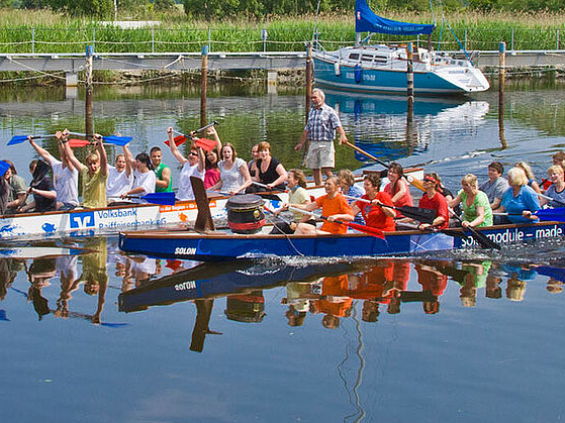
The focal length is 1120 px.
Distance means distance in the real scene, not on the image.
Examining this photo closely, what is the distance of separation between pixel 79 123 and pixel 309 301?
855 inches

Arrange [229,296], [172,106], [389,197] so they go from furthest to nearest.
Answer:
[172,106]
[389,197]
[229,296]

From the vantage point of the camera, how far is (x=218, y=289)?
43.8ft

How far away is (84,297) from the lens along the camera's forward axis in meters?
12.9

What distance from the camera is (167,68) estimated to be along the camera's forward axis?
150 feet

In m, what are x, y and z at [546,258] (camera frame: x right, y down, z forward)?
(3.47, 0.63, 15.09)

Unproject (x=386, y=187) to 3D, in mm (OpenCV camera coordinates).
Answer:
(1452, -338, 15907)

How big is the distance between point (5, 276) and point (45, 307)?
170 cm

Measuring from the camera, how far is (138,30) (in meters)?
47.6

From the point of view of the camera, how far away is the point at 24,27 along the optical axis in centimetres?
4593

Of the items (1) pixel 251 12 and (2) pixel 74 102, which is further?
(1) pixel 251 12

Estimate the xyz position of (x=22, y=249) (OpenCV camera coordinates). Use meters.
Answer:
(-3.61, 0.53, 15.46)

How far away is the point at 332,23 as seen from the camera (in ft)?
170

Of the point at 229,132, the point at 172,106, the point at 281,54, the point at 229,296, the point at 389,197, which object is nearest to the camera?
the point at 229,296

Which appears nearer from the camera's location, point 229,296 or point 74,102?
point 229,296

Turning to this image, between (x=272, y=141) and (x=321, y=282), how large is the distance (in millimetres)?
15864

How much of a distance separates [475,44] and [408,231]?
129 ft

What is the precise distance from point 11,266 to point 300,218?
3977 millimetres

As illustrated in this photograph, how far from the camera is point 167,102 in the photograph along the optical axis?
42028 millimetres

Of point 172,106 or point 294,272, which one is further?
point 172,106

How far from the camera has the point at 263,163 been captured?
692 inches

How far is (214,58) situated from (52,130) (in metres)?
17.1

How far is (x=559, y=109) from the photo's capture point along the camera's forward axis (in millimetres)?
39520
